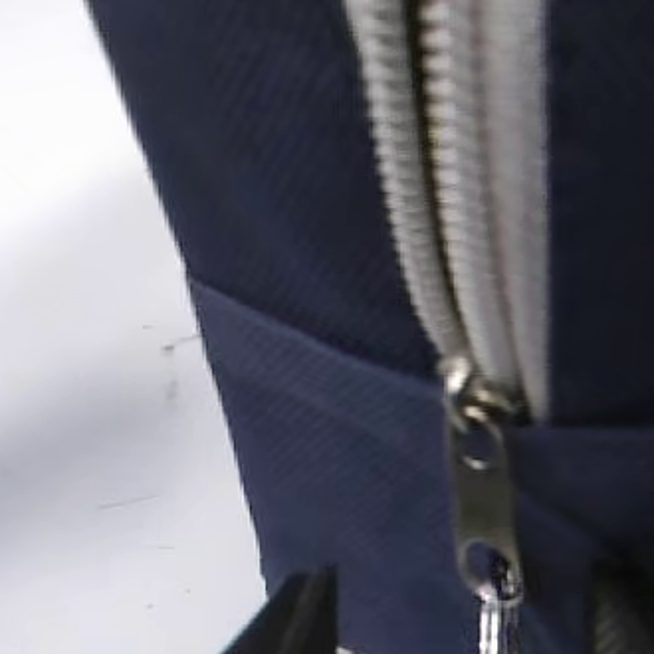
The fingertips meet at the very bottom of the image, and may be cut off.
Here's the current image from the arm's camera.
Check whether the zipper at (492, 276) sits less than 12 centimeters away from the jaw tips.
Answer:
Yes.
